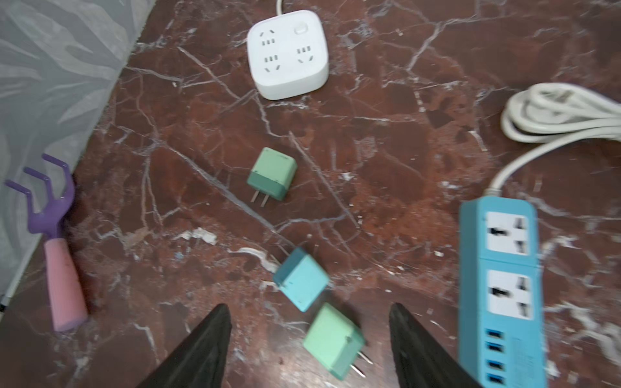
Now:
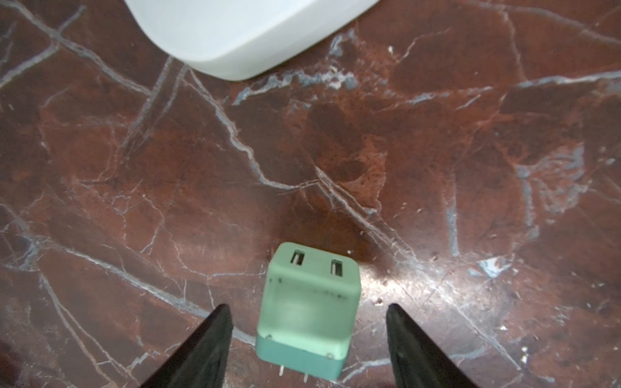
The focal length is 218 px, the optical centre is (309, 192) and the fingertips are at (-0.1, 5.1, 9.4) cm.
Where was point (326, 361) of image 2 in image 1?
[274, 183]
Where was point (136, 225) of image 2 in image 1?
[210, 142]
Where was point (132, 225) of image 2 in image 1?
[208, 141]
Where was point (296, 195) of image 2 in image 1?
[280, 139]
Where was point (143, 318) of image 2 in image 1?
[188, 186]
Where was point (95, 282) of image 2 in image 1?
[174, 165]
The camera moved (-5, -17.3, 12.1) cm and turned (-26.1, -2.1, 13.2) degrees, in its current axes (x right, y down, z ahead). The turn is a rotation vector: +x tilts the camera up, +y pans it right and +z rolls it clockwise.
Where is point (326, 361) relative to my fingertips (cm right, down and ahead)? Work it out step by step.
In image 1: (274, 183)
Lens distortion: small
Without the rotation = (274, 183) rotated by (26.1, 2.1, -13.2) degrees = (265, 84)
Shift in y = 84 - 361 = -277 px
Pixels from centre = 84 - 192 = -108 px
Depth = (focal length * move down - pixels from centre * move ahead) / shift = (218 * (-17.3) - (-108) * 12.1) / (-277) = (-3771.4 - (-1306.8)) / (-277) = -2464.6 / (-277) = 8.9 cm
Right of the camera: about 0.7 cm
Down from the camera: about 6.4 cm
From the fingertips = (right, down, depth) - fingertips = (0.7, 6.4, 8.9) - (-0.1, 5.1, 9.4) = (0.8, 1.3, -0.5) cm
Would the fingertips close on that exact spot? yes
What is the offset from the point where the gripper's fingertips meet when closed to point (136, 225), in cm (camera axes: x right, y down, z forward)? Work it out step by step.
In image 1: (210, 142)
Lens distortion: small
Without the rotation = (210, 142) rotated by (26.1, 2.1, -13.2) degrees = (176, 51)
Shift in y = 51 - 225 = -174 px
Pixels from centre = 51 - 192 = -141 px
Depth = (focal length * move down - pixels from centre * move ahead) / shift = (218 * (-17.3) - (-141) * 12.1) / (-174) = (-3771.4 - (-1706.1)) / (-174) = -2065.3 / (-174) = 11.9 cm
Right of the camera = (x - centre x) * depth / focal length = (136 - 309) * 11.9 / 218 = -9.4 cm
Down from the camera = (y - centre y) * depth / focal length = (225 - 192) * 11.9 / 218 = 1.8 cm
From the fingertips = (right, down, depth) - fingertips = (-9.4, 1.8, 11.9) - (-0.1, 5.1, 9.4) = (-9.3, -3.3, 2.5) cm
Would the fingertips close on that exact spot? no
